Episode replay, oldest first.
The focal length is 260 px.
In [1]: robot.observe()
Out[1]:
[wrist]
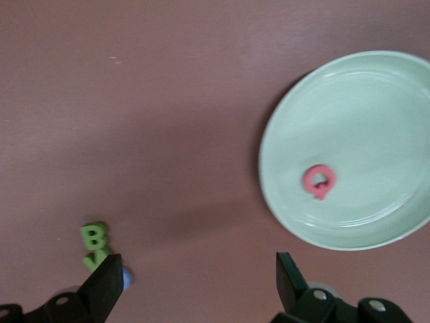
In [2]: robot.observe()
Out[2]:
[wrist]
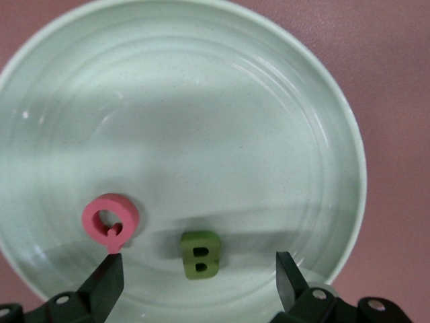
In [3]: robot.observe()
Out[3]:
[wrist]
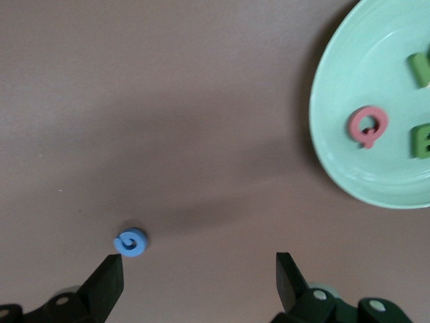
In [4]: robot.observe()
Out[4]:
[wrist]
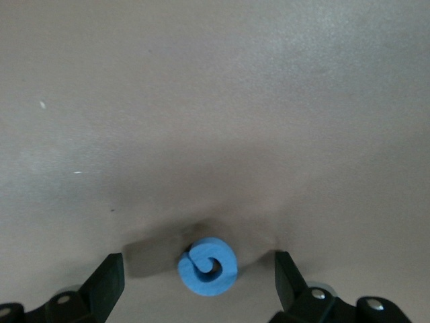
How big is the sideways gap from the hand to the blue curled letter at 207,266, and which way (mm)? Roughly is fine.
Should be 6 mm to the right.

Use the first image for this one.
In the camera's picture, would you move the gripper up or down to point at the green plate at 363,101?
Needs to go up.

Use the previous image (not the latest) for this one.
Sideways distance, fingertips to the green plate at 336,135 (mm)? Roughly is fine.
Estimate: 121 mm to the right.

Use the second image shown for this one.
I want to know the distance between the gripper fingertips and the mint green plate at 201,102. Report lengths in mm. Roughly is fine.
It measures 95 mm.

